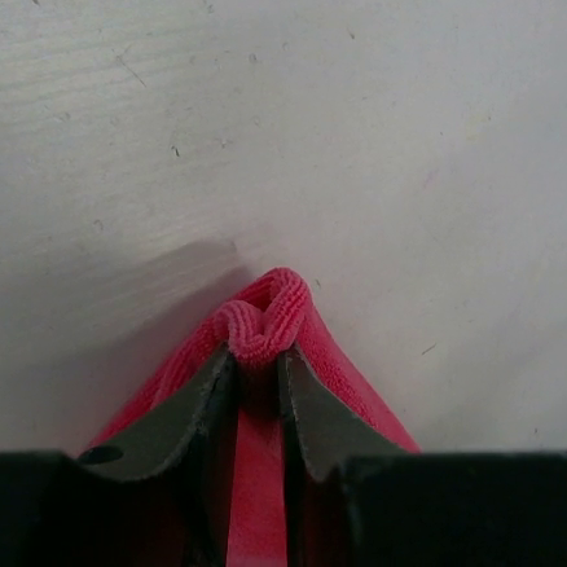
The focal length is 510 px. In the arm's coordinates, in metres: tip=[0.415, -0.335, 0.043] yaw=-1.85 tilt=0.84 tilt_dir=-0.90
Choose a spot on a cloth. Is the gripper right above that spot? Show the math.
Cloth: pixel (272, 315)
Going straight down, the gripper lands at: (260, 343)
Error right in the picture ≈ 0.004 m
Error up in the picture ≈ 0.007 m
Picture right, in the arm's axes = (cos(yaw), sin(yaw)) = (cos(-1.85), sin(-1.85)) = (-0.276, -0.961)
Picture up, in the arm's axes = (-sin(yaw), cos(yaw)) = (0.961, -0.276)
Move = error right × picture right + error up × picture up = 0.004 × (-0.276, -0.961) + 0.007 × (0.961, -0.276) = (0.006, -0.006) m
New position = tip + move = (0.415, -0.335) + (0.006, -0.006) = (0.421, -0.341) m
Distance to move = √(0.006² + (-0.006)²) = 0.008 m
Lined up (within 0.02 m)? 0.008 < 0.02, so yes
